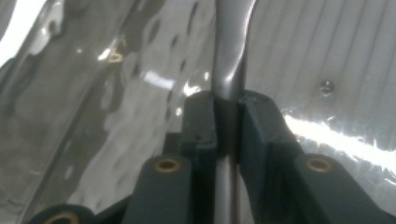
Operator: I wonder if point x=227, y=215 is further away from the camera than the white spoon near x=6, y=52.
Robot: no
Operator: Looking at this photo, what's the depth of point x=196, y=71? (Unit: inches) Roughly is fine. Don't use digits.
Robot: seven inches
Operator: Give the 3D distance separating the white spoon near x=6, y=52 and point x=279, y=52. (Unit: inches) Roughly is fine. Don't use digits.
Robot: seven inches
